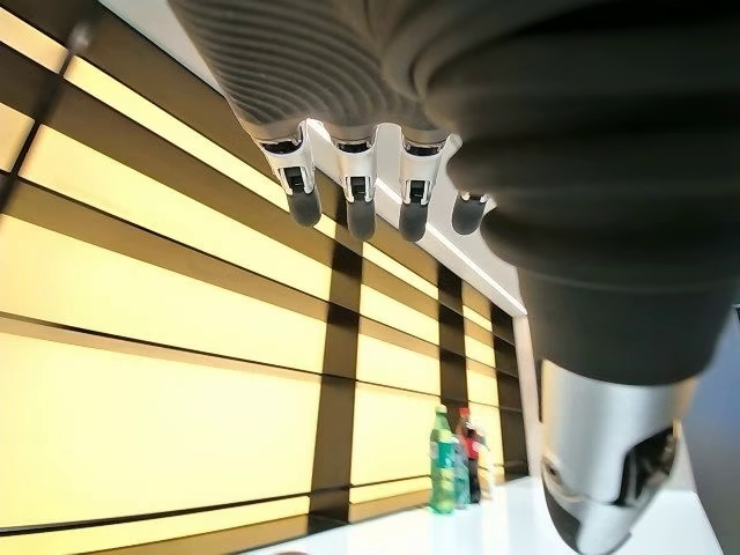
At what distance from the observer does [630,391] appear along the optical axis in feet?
0.260

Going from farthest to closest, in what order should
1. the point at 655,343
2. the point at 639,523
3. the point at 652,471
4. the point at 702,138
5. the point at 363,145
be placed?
the point at 639,523 → the point at 363,145 → the point at 652,471 → the point at 655,343 → the point at 702,138

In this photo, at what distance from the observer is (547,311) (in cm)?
7.6

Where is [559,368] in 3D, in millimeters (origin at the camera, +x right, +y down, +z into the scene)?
(43, 16, 86)

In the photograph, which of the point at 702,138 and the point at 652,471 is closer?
the point at 702,138

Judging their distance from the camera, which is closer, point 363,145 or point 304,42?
point 304,42

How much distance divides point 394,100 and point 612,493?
11.7cm

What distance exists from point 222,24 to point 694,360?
0.113 metres

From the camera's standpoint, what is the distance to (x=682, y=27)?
4.2 centimetres

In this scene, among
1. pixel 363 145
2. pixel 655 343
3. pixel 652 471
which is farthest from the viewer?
pixel 363 145

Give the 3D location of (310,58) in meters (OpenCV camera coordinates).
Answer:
(-0.013, -0.048, 0.072)

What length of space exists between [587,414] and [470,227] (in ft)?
0.322

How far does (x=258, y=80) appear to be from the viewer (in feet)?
0.266

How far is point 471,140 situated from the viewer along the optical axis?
6.2 cm

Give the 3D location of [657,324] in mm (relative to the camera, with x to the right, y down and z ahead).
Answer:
(50, 5, 65)

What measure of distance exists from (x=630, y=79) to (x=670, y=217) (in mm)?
21

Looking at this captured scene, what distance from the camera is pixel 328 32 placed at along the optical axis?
0.218ft

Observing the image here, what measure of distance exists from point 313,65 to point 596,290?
0.070m

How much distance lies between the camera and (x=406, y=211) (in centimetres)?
17.8

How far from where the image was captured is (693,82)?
0.045 meters

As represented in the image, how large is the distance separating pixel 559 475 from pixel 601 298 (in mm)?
67

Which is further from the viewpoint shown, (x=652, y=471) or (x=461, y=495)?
(x=461, y=495)

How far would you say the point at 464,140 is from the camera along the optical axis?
6.4cm
